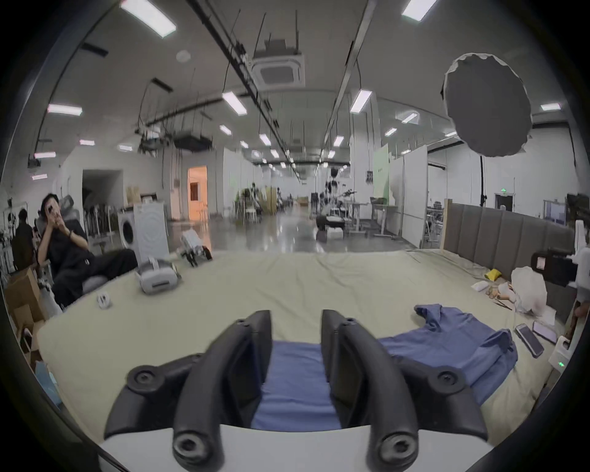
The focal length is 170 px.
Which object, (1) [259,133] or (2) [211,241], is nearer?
(2) [211,241]

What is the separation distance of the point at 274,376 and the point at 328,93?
7.182m

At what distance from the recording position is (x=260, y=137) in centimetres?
668.5

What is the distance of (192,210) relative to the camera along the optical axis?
6481 millimetres

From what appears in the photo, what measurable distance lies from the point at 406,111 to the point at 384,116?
1101 millimetres

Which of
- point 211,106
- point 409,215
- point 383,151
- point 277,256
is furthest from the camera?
point 211,106

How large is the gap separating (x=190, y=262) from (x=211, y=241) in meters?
2.951

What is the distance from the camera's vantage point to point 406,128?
561.0 centimetres

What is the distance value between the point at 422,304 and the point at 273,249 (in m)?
2.675

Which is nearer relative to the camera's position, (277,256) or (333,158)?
(277,256)

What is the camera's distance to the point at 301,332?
0.401 meters

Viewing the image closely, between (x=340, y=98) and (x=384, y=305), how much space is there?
6.026 m

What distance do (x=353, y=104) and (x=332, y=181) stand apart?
7.641 feet

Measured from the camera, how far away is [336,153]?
673.5cm

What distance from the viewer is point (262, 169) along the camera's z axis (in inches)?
276.98

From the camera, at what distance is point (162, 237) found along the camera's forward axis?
209.8 centimetres

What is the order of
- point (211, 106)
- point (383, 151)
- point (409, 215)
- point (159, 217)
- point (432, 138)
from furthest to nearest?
point (432, 138) → point (211, 106) → point (383, 151) → point (409, 215) → point (159, 217)

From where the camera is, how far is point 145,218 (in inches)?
69.89

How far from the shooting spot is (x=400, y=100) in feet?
14.416

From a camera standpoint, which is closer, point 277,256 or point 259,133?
point 277,256

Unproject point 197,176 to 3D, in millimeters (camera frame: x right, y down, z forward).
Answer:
(-4152, -2532, 6395)

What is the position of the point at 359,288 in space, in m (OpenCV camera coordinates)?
(0.245, 0.198, 0.614)

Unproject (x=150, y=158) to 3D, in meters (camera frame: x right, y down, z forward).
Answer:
(-5.954, -3.185, 5.024)
